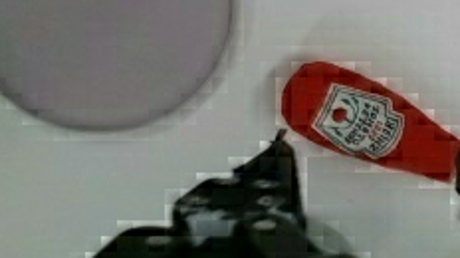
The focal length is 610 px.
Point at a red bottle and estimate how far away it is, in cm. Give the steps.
Location: (371, 126)
Endpoints: (357, 158), (385, 88)
Size in pixels = √((385 − 357)² + (158 − 88)²) = 75 px
Physical size ≈ 6.4 cm
Distance = focal length × physical size ÷ size in pixels = 610 × 6.4 ÷ 75 = 52.1 cm
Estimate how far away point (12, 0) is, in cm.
50.8
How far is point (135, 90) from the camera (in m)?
0.525
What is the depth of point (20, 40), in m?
0.514
